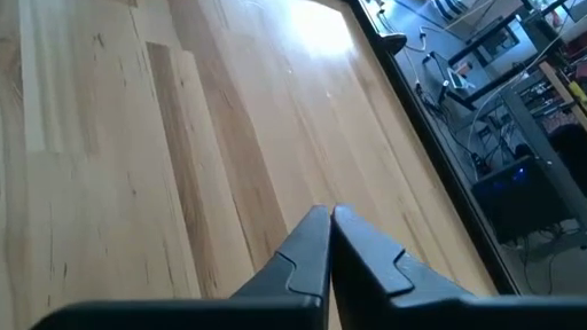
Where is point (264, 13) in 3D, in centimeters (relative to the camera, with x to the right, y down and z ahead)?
(-3.7, -19.2, 46.7)

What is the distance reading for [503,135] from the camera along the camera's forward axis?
3166 millimetres

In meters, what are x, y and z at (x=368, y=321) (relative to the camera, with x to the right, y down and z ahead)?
(0.014, 0.029, 0.068)

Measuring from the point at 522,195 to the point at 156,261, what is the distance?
2962 mm

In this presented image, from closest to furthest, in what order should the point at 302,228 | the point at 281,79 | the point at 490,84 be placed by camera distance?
the point at 302,228, the point at 281,79, the point at 490,84

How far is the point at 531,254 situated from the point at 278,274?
3.316m

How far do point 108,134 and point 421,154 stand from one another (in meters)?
0.430

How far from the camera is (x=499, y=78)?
3.222m

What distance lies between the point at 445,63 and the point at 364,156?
3754mm

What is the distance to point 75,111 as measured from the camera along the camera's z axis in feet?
0.806

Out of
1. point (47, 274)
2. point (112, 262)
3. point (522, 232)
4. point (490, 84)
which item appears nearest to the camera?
point (47, 274)

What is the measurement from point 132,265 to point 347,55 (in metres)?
0.442

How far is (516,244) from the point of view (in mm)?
2796

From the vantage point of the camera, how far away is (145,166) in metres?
0.258

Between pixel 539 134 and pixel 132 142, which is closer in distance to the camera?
pixel 132 142

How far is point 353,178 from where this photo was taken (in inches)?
16.07

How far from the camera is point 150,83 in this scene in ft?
0.976

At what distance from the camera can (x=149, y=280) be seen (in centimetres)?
22.3

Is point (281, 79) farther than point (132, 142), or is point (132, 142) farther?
point (281, 79)

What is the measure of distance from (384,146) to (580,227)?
8.961 ft

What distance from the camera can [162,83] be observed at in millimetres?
305

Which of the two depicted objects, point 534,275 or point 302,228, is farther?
point 534,275

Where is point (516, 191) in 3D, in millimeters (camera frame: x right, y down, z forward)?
(1612, 194, 2655)
